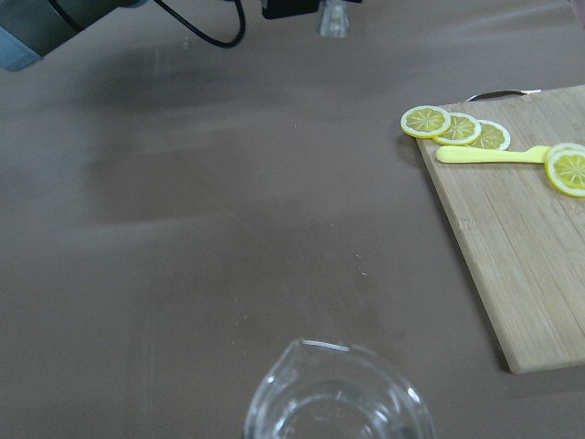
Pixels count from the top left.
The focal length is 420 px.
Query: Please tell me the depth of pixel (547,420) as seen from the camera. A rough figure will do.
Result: ~13 in.
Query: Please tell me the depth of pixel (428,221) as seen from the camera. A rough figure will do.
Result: ~18 in.
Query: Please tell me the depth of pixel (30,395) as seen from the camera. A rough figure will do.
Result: ~15 in.
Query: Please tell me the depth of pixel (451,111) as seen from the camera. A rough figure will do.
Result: ~21 in.
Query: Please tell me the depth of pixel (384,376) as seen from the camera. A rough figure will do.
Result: ~14 in.
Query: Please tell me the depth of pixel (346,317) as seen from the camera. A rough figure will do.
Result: ~16 in.
